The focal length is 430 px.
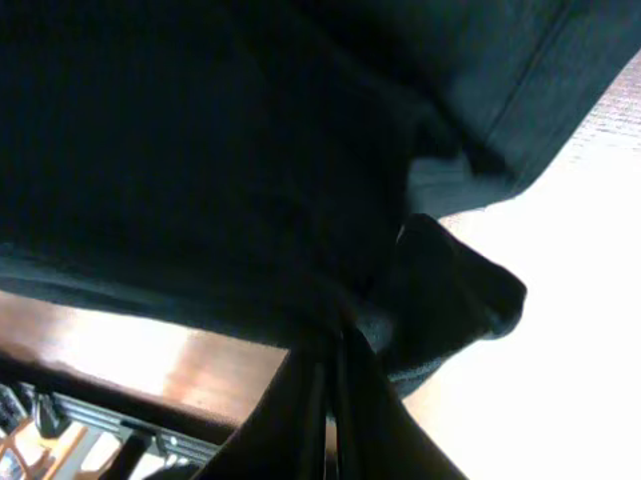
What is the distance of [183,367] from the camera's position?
1.321 ft

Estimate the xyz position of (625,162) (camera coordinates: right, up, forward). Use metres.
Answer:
(0.137, 0.035, 0.189)

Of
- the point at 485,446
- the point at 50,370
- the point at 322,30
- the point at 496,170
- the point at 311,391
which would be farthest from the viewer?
the point at 50,370

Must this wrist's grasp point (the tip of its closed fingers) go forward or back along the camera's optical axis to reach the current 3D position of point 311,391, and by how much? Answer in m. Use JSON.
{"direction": "back", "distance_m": 0.029}

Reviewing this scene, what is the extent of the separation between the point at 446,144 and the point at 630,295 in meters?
0.139

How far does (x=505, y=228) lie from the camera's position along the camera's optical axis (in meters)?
0.226

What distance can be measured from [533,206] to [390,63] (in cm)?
10.3

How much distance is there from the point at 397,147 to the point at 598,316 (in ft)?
0.533

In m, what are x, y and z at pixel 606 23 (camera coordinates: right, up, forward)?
(0.106, 0.080, 0.156)

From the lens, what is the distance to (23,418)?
0.510 metres

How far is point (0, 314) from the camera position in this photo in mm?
441

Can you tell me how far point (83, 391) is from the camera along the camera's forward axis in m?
0.478

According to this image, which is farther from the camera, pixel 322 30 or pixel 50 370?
pixel 50 370

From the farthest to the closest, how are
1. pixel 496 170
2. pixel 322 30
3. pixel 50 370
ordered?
pixel 50 370, pixel 496 170, pixel 322 30

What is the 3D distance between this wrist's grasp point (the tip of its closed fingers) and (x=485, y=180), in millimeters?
145

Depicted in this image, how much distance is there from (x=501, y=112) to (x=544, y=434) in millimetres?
257

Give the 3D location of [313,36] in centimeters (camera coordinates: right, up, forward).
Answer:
(-0.3, 8.3, 17.6)

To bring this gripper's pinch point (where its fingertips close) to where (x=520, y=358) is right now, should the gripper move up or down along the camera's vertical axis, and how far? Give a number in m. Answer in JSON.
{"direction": "down", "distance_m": 0.042}

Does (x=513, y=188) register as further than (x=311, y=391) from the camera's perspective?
Yes

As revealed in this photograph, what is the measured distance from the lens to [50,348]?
17.97 inches

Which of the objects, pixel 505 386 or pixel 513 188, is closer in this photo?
pixel 513 188

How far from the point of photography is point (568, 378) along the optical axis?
0.276m

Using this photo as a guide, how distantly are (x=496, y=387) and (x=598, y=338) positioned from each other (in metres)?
0.079

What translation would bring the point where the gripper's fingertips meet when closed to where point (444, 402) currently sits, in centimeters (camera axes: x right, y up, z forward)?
(9.2, -8.9, 23.2)

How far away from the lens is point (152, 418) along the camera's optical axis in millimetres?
460

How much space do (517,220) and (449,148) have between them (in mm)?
64

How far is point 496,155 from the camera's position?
19.4 centimetres
